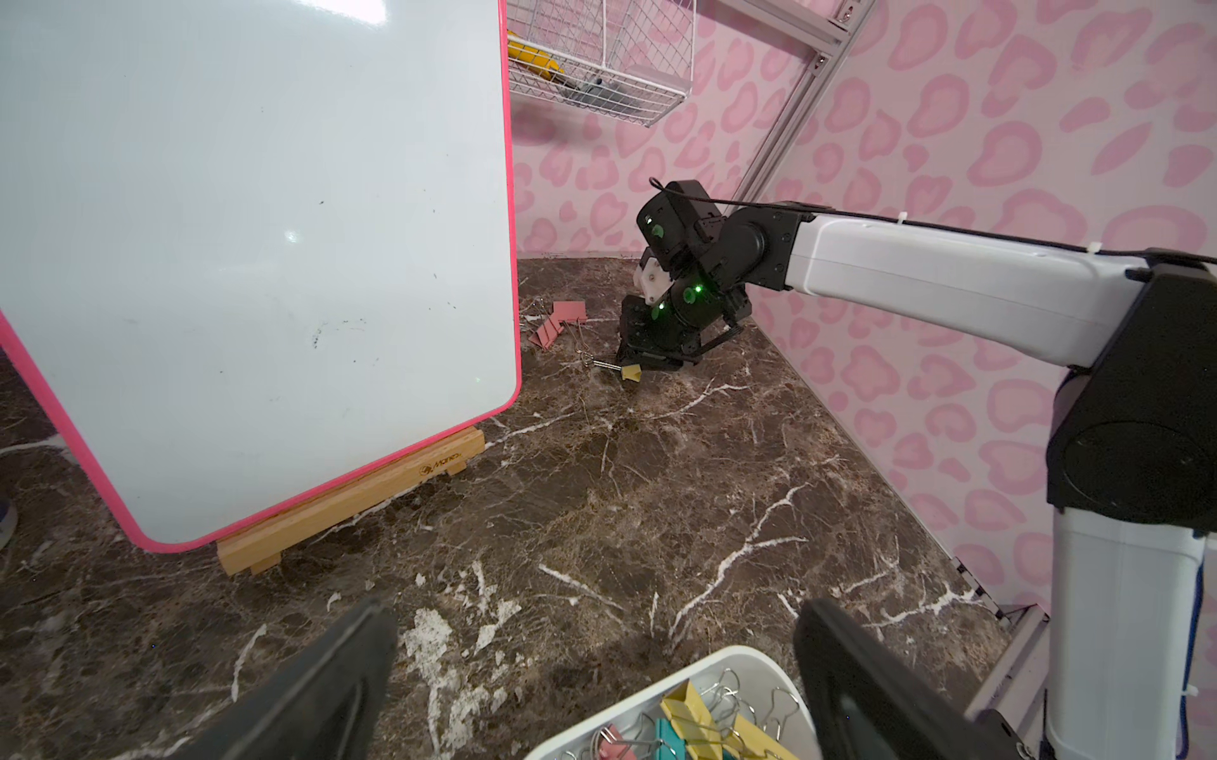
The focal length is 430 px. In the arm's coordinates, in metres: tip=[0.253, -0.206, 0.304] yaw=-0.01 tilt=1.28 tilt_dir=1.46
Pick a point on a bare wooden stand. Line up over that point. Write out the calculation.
Bare wooden stand: pixel (255, 547)
Spot straight below the gripper: below the picture
Offset right in the picture: about -0.158 m
Offset up in the picture: about 0.093 m
Picture right, in the arm's axes = (cos(yaw), sin(yaw)) = (cos(-0.01), sin(-0.01)) = (1.000, -0.010)
Picture up, in the arm's axes = (-sin(yaw), cos(yaw)) = (0.010, 1.000)
Move = offset right * picture right + offset up * picture up = -0.158 * (1.000, -0.010) + 0.093 * (0.010, 1.000) = (-0.157, 0.095) m
New position = tip + move = (0.253, -0.206) + (-0.157, 0.095) = (0.096, -0.111) m
Distance to move = sqrt((-0.157)^2 + 0.095^2) = 0.184 m
Lined up to begin with (within 0.02 m)? 0.184 >= 0.02, so no
